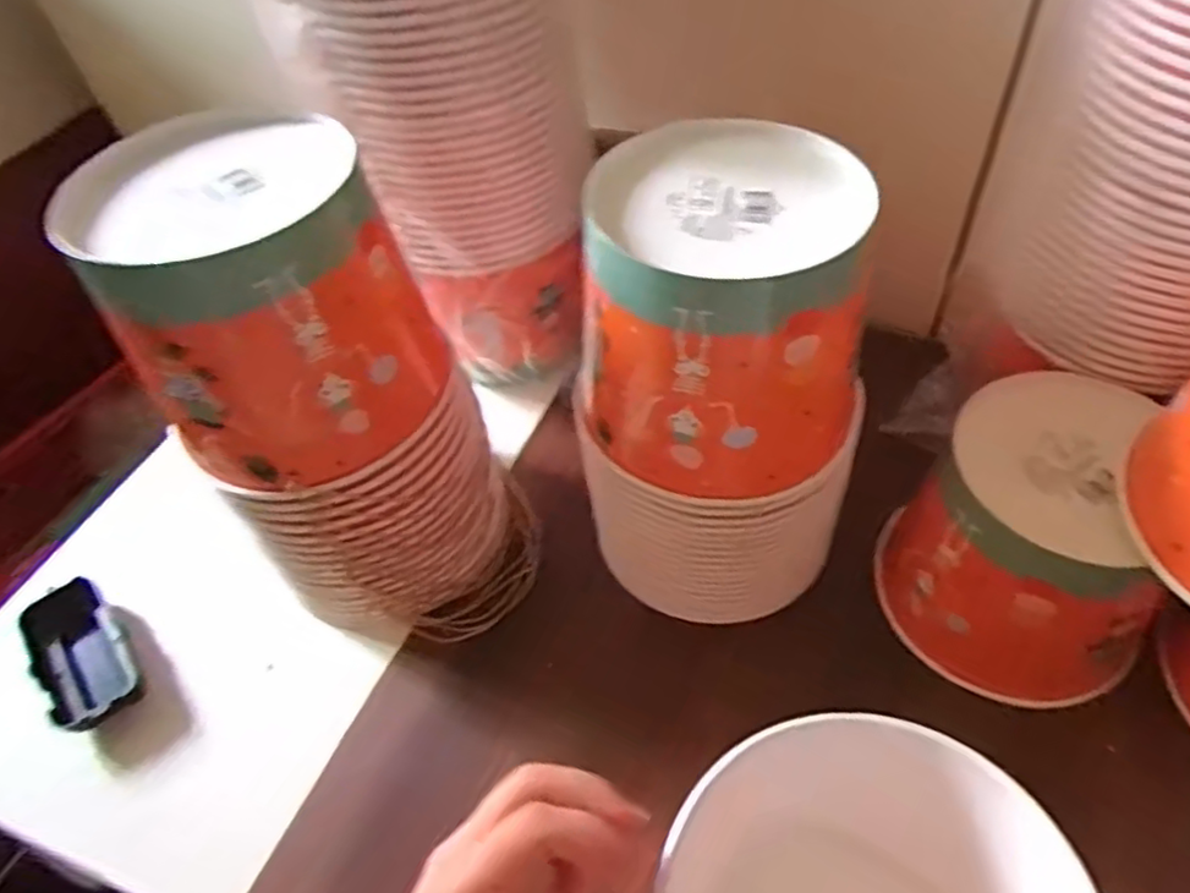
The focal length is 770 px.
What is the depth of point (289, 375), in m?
0.38
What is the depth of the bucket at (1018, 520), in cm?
46.0
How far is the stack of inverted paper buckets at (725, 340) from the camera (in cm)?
44.6
